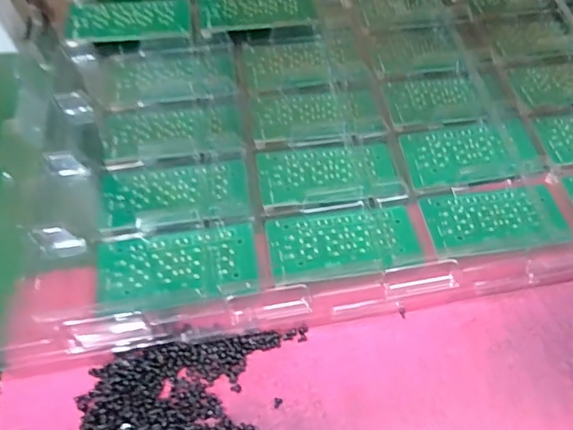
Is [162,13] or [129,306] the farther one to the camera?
[162,13]

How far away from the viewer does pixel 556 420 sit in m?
0.284

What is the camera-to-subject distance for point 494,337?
0.323 metres

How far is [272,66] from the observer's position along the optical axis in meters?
0.505

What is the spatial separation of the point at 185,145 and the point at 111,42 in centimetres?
14.6

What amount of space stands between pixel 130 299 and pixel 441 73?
33.0 cm

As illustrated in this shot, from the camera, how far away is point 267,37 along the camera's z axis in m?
0.527

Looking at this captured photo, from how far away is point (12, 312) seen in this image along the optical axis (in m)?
0.367

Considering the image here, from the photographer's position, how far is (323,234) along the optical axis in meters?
0.380

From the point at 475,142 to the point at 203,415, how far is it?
0.965 ft

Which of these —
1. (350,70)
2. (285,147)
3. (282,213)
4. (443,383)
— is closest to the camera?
(443,383)

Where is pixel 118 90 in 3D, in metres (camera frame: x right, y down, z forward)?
(-0.137, -0.101, 0.495)

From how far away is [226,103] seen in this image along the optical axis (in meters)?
0.477

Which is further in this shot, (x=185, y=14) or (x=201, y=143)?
(x=185, y=14)

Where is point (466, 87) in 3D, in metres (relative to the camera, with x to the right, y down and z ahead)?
(0.162, -0.112, 0.461)

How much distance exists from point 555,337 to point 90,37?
18.37 inches

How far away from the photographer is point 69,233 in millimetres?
393

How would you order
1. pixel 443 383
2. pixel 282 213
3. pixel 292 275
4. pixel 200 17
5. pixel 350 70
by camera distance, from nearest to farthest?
pixel 443 383
pixel 292 275
pixel 282 213
pixel 350 70
pixel 200 17

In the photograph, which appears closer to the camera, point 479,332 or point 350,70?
point 479,332

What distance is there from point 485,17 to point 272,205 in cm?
30.5

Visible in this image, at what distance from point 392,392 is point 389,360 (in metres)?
0.022

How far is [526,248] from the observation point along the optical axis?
35.2 centimetres

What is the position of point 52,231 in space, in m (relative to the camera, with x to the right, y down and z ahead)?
(-0.155, 0.015, 0.389)
